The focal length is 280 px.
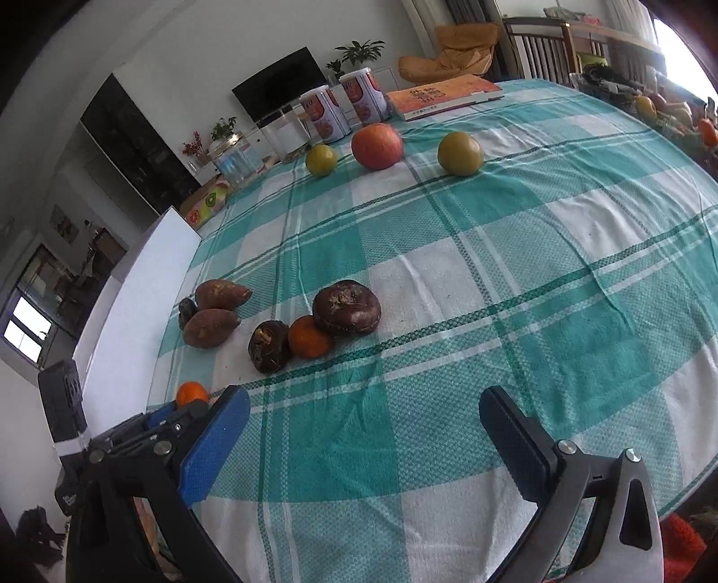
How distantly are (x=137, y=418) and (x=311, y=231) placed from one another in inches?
11.11

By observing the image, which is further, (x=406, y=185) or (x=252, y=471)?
(x=406, y=185)

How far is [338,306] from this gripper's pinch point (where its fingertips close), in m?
0.063

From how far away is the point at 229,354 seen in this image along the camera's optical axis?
247 mm

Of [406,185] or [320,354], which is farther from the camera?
[406,185]

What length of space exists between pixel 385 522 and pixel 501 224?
229 millimetres

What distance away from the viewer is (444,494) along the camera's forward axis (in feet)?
0.385

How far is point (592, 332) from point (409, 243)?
0.162 meters

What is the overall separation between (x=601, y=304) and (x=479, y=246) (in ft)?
0.341

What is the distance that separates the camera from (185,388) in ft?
0.702

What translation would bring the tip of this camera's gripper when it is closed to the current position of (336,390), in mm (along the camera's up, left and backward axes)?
(-18, 19, -49)

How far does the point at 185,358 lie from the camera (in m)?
0.281

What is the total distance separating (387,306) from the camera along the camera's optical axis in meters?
0.202

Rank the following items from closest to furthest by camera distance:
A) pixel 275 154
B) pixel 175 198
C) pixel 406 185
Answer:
pixel 406 185
pixel 275 154
pixel 175 198

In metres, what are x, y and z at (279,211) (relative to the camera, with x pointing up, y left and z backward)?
(0.143, 0.124, -0.378)

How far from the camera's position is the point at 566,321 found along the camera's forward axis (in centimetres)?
13.8

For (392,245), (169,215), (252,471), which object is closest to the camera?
(252,471)

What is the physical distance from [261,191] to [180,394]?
0.411m

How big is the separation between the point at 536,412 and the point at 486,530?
6.9 centimetres

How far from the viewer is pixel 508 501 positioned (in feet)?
0.330

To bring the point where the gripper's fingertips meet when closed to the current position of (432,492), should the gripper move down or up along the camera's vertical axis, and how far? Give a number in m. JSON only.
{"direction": "down", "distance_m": 0.061}

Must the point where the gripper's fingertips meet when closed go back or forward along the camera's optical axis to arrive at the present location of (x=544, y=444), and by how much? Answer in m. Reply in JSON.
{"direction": "back", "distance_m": 0.065}

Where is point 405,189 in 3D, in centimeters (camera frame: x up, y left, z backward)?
(13.1, -4.6, -28.0)

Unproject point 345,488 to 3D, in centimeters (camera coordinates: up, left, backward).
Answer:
(-10.7, 1.1, -13.9)

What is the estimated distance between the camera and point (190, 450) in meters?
0.063

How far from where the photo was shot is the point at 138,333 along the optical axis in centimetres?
29.4

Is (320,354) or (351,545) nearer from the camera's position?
(351,545)
